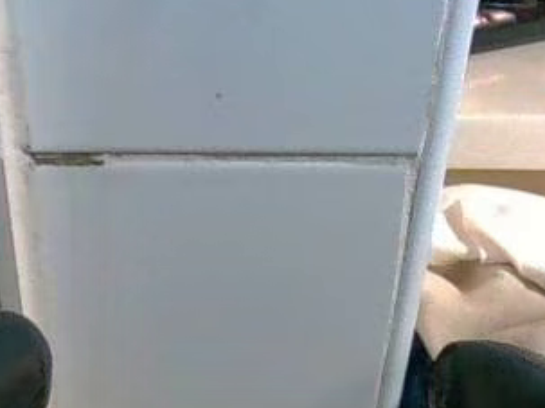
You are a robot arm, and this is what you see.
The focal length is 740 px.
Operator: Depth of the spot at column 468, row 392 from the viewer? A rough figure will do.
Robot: 0.10 m
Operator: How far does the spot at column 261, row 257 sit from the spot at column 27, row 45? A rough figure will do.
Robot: 0.10 m
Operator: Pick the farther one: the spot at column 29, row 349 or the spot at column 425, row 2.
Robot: the spot at column 425, row 2
